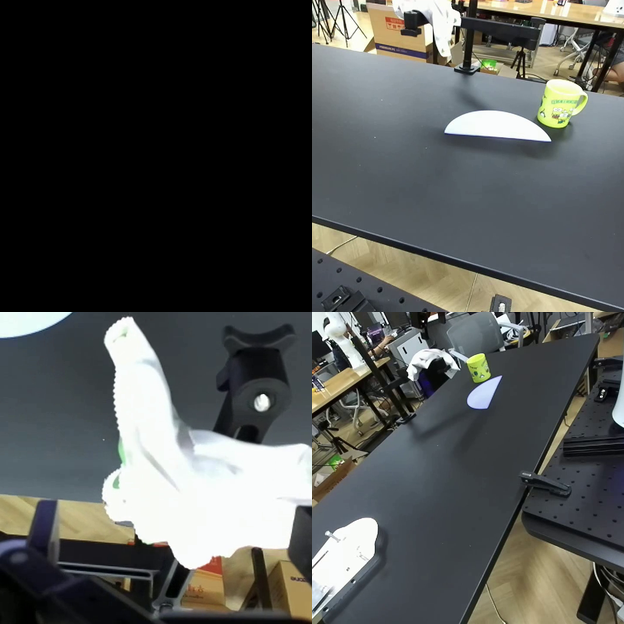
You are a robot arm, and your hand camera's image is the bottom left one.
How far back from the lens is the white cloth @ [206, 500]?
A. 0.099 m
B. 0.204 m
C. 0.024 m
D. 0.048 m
B.
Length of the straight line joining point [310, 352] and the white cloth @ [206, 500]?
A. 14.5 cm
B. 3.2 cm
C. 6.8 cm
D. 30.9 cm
D.
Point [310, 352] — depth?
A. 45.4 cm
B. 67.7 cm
A.
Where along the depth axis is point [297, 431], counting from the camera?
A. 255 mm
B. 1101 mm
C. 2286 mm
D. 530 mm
D.
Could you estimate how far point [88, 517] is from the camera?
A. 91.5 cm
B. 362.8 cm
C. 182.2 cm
C.
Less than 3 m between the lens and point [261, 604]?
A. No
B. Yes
B.
